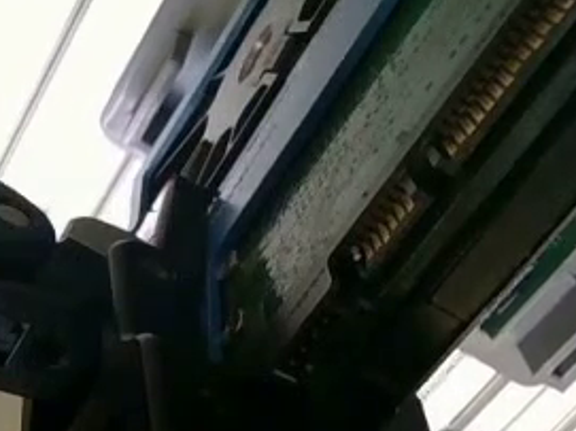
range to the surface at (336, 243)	0.106 metres
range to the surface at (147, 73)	0.291 metres
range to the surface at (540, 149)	0.097 metres
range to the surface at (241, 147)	0.148 metres
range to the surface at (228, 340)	0.117 metres
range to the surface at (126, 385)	0.095 metres
